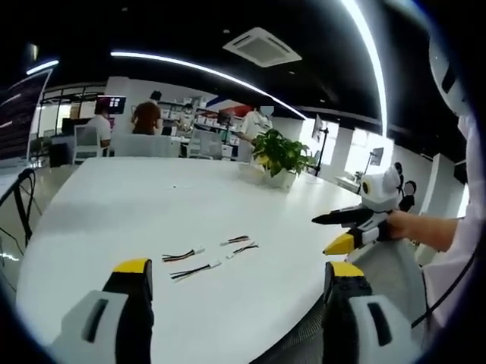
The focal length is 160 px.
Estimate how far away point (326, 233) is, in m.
0.500
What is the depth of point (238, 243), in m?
0.364
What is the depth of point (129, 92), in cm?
351.2
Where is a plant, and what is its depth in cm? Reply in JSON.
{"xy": [277, 153], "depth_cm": 84.0}
